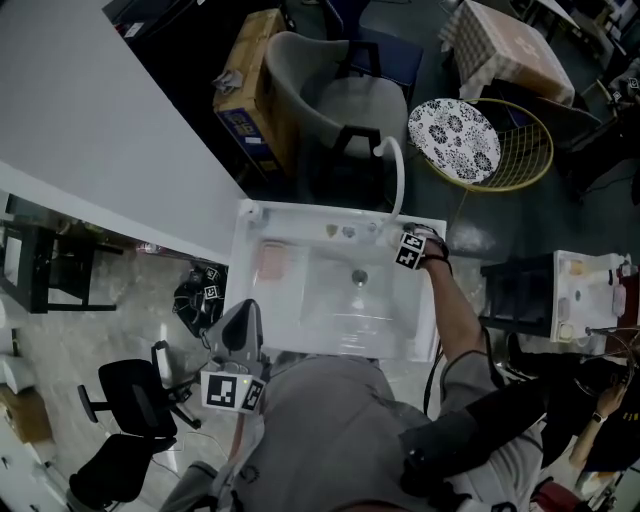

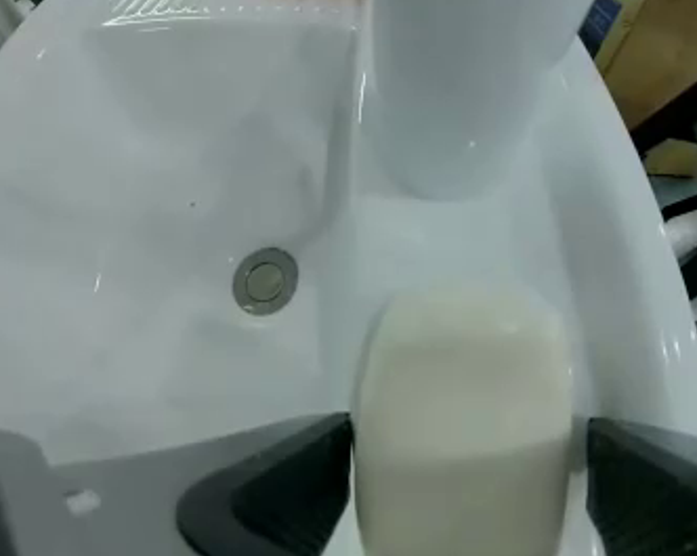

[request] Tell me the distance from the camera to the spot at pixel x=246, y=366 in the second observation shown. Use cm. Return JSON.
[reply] {"answer_cm": 26.6}
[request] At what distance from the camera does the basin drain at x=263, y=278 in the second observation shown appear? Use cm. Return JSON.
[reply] {"answer_cm": 28.4}
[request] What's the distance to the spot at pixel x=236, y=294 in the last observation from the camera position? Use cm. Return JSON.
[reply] {"answer_cm": 28.3}
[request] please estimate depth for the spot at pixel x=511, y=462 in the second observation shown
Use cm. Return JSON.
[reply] {"answer_cm": 6.5}
